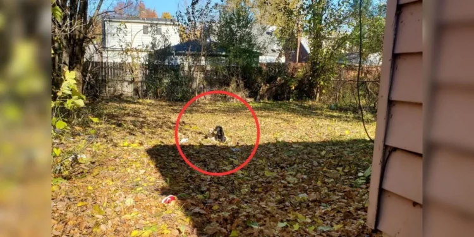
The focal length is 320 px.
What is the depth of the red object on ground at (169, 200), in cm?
298.4
